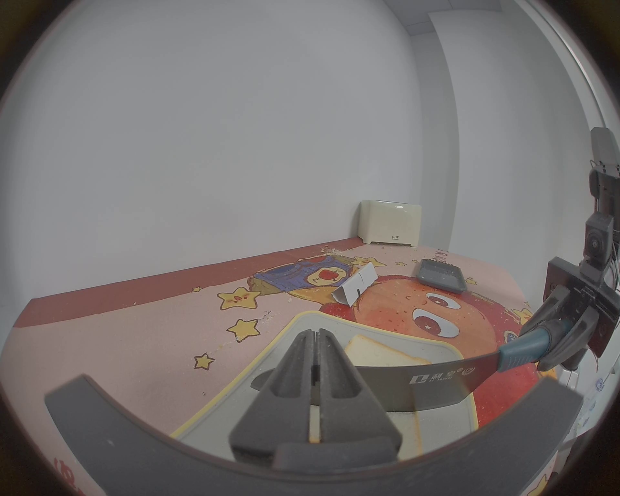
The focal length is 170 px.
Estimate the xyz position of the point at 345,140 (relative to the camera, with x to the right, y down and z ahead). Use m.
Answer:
(0.123, -0.385, 0.536)

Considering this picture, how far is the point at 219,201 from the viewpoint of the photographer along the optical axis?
32.8cm

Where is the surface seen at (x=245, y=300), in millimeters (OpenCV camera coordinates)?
(-95, 77, 231)

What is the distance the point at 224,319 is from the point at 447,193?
152.5cm

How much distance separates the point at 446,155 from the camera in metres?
0.98

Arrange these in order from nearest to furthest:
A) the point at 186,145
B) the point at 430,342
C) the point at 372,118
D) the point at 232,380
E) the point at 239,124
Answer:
the point at 232,380, the point at 430,342, the point at 186,145, the point at 239,124, the point at 372,118

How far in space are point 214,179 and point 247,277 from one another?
0.704ft

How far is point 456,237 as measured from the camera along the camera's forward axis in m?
0.99

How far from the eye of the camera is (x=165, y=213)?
0.26 meters

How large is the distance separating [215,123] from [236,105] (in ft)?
0.22

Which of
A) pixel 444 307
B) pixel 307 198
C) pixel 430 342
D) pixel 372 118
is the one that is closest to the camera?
pixel 430 342

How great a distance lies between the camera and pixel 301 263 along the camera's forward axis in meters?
0.39

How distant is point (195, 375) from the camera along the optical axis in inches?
4.21

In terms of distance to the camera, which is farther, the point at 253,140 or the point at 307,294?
the point at 253,140

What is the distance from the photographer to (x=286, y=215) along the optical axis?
0.45 m

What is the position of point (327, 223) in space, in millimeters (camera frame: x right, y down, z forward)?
(57, -84, 570)

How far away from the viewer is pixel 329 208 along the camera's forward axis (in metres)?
0.56

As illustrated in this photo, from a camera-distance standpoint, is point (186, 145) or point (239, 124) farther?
point (239, 124)

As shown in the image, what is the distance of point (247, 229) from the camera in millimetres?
387

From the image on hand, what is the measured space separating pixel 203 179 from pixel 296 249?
298mm

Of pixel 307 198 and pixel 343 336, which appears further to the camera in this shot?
pixel 307 198

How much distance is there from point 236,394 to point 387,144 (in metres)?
0.99

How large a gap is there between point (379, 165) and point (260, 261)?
2.248ft
